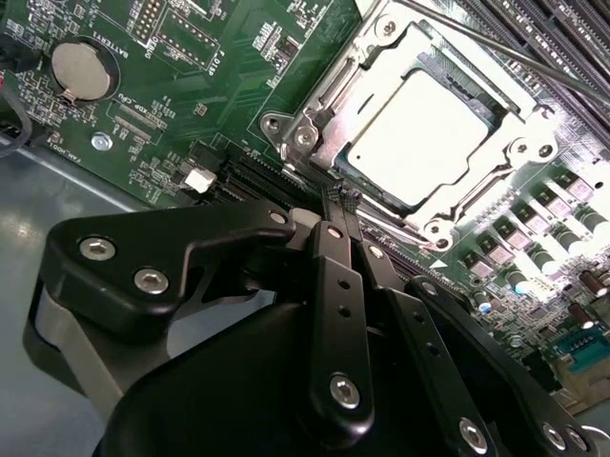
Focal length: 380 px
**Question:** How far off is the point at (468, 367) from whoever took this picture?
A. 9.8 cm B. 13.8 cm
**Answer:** A

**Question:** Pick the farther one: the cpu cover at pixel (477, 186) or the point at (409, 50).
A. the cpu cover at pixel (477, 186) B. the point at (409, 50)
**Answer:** A

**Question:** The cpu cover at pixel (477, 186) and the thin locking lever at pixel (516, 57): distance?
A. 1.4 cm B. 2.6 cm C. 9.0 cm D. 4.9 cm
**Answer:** D

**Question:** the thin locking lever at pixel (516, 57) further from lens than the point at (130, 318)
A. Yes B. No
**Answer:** A

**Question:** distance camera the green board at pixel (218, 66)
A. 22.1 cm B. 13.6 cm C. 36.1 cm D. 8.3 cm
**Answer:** B

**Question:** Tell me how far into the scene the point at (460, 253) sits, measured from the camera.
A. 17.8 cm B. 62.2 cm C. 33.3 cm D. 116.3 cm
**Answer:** A

